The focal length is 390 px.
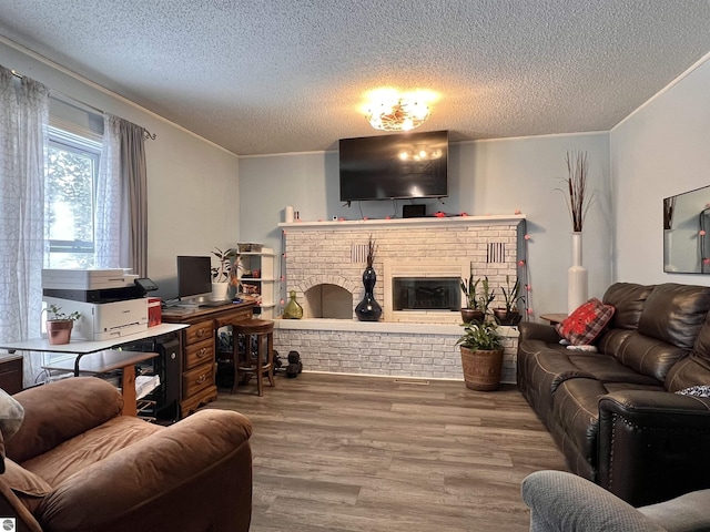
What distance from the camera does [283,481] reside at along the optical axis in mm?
2100

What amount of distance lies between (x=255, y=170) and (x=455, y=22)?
3247mm

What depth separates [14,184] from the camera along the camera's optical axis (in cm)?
219

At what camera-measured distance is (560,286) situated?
4086 millimetres

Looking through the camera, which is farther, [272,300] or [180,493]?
[272,300]

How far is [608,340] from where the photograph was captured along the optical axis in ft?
9.59

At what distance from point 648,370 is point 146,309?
10.5 feet

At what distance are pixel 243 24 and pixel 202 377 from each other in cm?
256

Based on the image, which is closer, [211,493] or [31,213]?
[211,493]

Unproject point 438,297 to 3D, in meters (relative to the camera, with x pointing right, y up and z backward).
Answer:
(0.95, -0.36, -4.38)

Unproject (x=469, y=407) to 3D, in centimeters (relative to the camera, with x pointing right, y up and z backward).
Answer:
(94, -116, -317)

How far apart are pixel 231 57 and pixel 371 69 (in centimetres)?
91

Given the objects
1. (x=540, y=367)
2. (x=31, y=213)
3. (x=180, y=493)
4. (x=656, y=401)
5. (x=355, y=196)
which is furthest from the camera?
(x=355, y=196)

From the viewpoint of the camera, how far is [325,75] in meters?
2.70

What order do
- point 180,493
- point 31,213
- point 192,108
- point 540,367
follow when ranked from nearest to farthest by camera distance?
point 180,493
point 31,213
point 540,367
point 192,108

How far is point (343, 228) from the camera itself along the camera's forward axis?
442 cm

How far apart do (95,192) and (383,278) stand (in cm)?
278

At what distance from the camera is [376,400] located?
3334 mm

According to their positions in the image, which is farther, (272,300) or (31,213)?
(272,300)

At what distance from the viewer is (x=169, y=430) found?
1.24 metres

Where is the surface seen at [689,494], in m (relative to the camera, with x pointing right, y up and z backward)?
(1.03, -0.71, -1.19)

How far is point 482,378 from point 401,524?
6.71ft

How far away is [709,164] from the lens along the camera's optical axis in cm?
247
